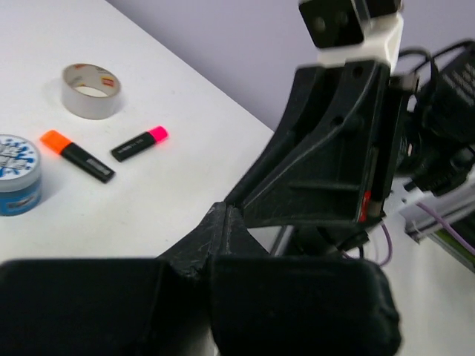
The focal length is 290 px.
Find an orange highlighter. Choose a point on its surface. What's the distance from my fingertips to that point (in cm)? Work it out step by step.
Where the fingertips would meet: at (225, 213), depth ≈ 14.9 cm
Orange highlighter: at (53, 140), depth ≈ 40.0 cm
Forward = object depth − fingertip depth = 40.0 − 14.9 = 25.1 cm
Right of the fingertips ≈ -24.9 cm
Down from the fingertips ≈ -7.2 cm
Total distance = √(forward² + right² + down²) = √(25.1² + (-24.9)² + (-7.2)²) = 36.1 cm
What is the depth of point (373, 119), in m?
0.169
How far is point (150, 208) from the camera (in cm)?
42.3
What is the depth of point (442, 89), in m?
0.205
